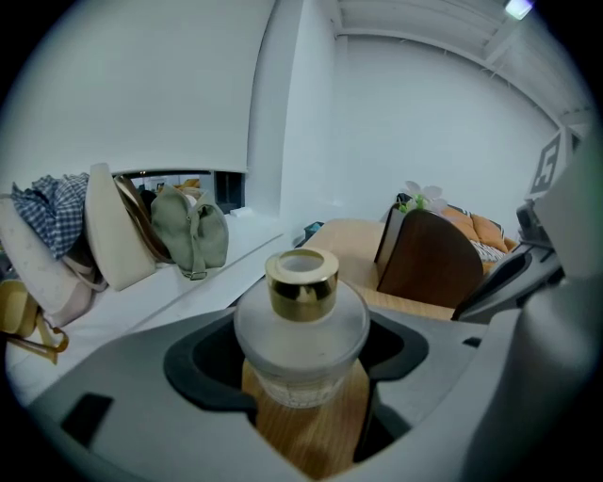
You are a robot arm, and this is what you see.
In this photo, of the spot at pixel 396,128 and the container near 302,320, the one closer to the camera is the container near 302,320.
The z-distance from the camera to the spot at pixel 212,239 is 30.8 cm.
As far as I can tell, the spot at pixel 415,172 is 123.3 cm from the camera.
Measured from the camera, the spot at pixel 288,143 is 64.3 cm away.
From where the picture was taken, the spot at pixel 413,216 is about 14.1 cm away.
The estimated depth of the spot at pixel 245,199 from the camera is 79.1 cm.
